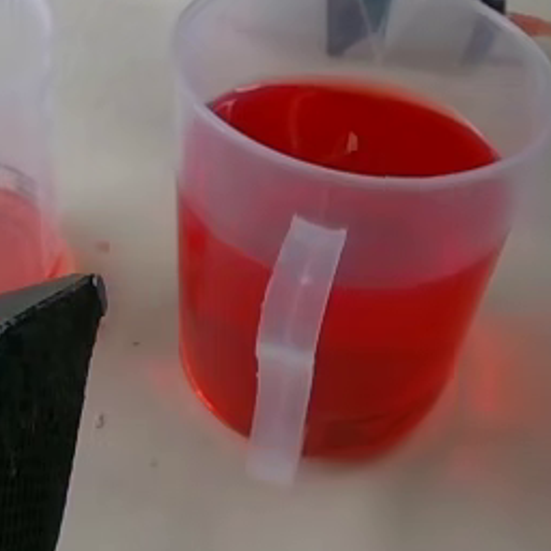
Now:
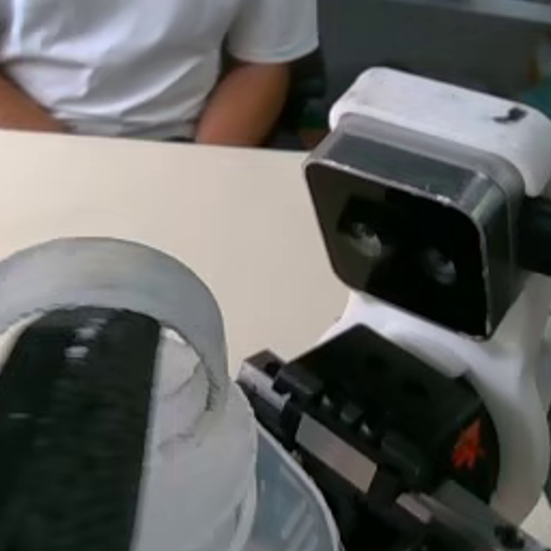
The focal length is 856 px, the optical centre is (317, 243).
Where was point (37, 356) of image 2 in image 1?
on the gripper
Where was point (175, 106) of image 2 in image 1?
out of view
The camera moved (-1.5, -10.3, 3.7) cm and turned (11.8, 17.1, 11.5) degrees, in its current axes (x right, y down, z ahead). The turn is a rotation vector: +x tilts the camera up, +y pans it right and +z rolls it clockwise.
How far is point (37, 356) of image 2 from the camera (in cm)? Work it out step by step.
Match in image 1: it moves with the camera, so can't triangulate
Depth ≈ 8.1 cm
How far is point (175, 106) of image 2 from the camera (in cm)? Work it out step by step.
Match in image 1: out of view, so can't triangulate
Depth ≈ 102.5 cm
